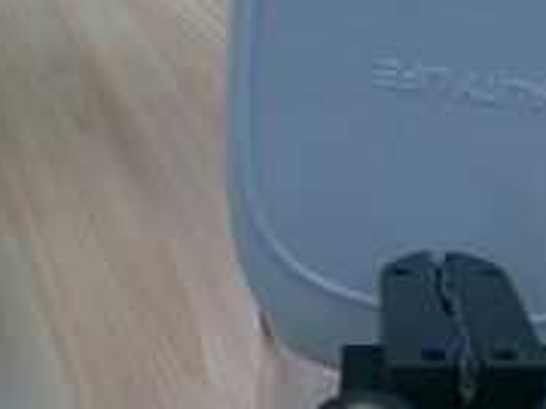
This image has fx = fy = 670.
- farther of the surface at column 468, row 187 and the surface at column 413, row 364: surface at column 468, row 187
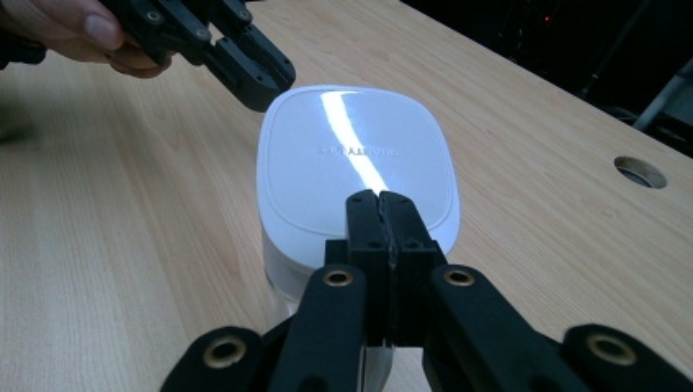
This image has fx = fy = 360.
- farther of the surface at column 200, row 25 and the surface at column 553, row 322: surface at column 553, row 322
